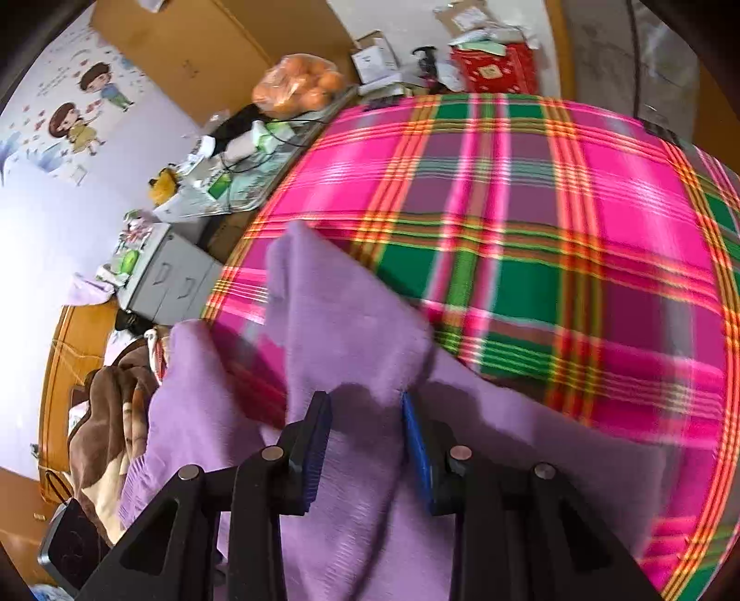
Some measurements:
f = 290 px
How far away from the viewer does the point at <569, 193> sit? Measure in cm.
Close to 13.5cm.
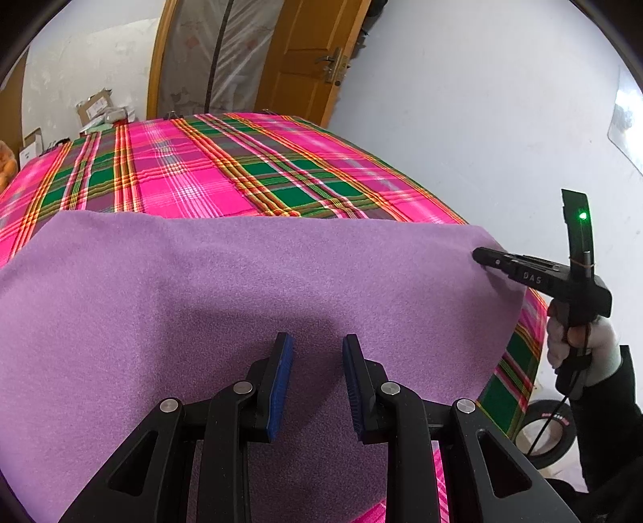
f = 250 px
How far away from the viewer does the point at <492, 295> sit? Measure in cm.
Close to 20.7cm.
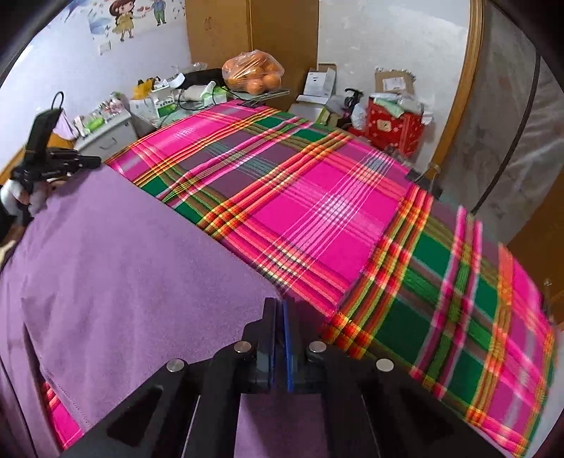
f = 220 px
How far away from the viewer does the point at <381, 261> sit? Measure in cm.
Close to 15.0cm.
